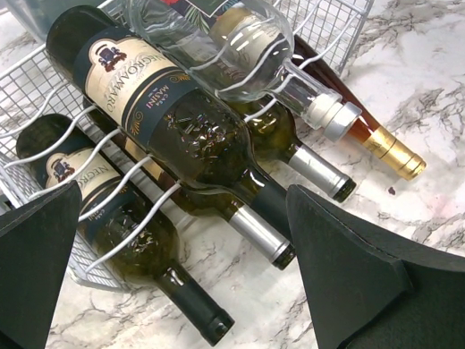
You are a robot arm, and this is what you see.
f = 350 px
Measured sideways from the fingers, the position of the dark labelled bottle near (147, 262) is 4.1 cm left.
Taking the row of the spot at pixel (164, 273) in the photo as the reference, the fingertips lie above it.
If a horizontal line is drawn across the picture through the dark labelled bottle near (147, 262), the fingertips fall above it.
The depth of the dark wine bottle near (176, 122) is 26.5 cm.
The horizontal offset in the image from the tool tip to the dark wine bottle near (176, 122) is 1.0 cm left.
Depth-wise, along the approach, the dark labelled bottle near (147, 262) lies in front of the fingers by 4.5 cm.
